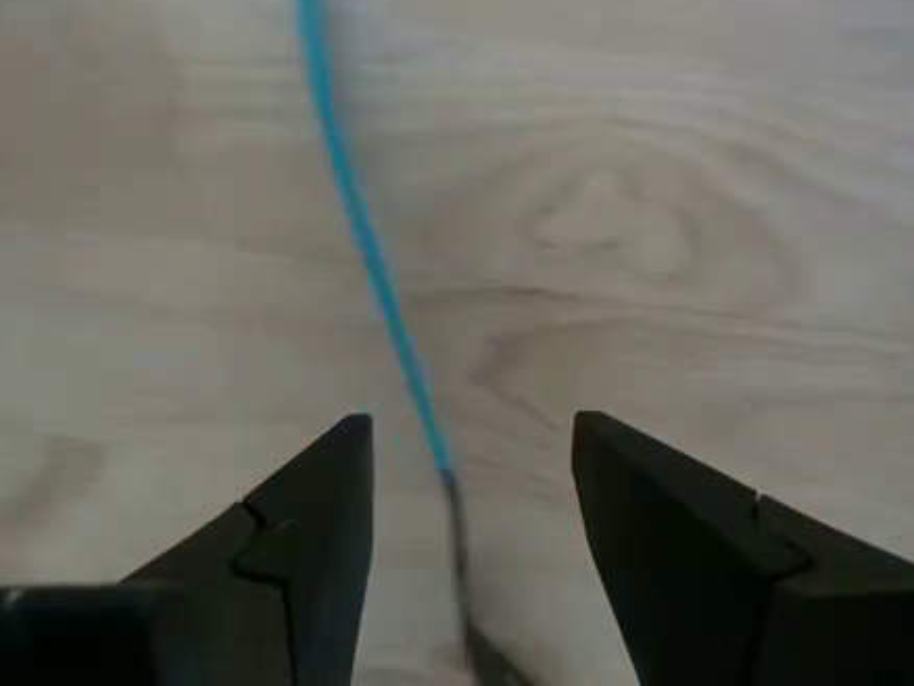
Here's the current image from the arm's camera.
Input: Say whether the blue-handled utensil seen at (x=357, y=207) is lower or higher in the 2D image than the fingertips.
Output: higher
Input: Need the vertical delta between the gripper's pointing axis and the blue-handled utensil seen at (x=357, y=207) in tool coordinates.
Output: up 3.0 cm
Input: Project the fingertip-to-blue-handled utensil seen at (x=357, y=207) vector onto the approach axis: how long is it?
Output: 3.6 cm
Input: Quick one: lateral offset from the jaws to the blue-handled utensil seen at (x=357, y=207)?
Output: left 2.0 cm
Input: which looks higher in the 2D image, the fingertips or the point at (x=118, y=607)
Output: the fingertips
